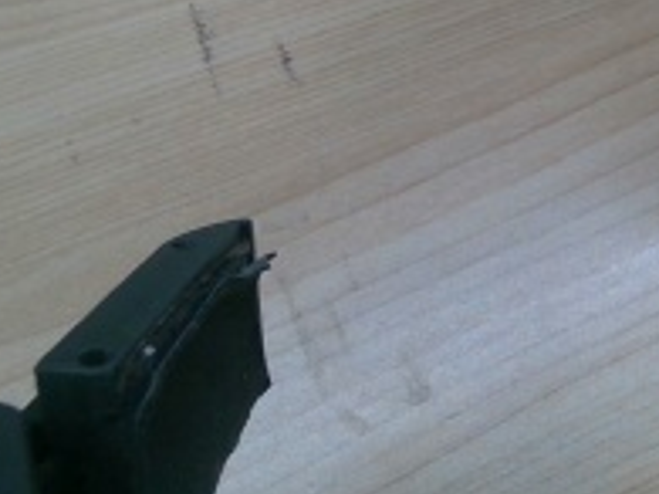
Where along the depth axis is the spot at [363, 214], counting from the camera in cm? Around 19.3 centimetres
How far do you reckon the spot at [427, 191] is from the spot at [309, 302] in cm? Around 4.2 centimetres
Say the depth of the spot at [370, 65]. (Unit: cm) Around 20.9 centimetres
